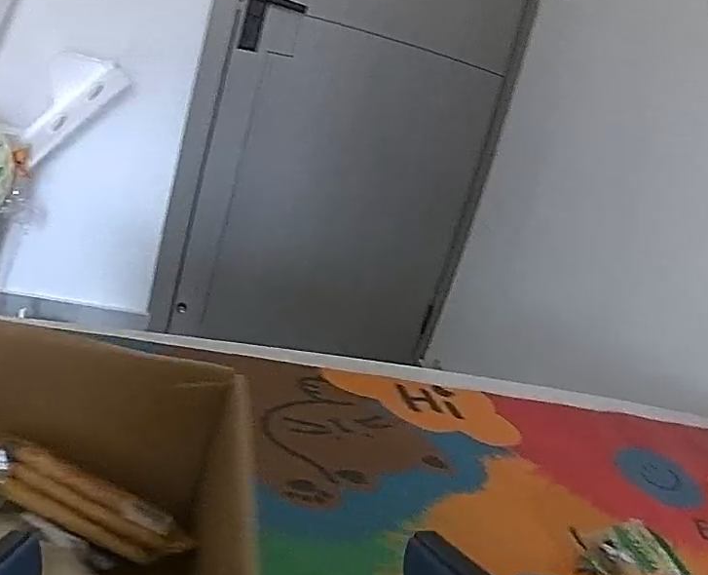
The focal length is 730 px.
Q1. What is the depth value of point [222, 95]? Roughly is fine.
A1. Roughly 187 centimeters.

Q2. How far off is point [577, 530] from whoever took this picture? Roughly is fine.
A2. Roughly 44 centimeters.

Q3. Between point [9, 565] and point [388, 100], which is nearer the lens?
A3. Point [9, 565].

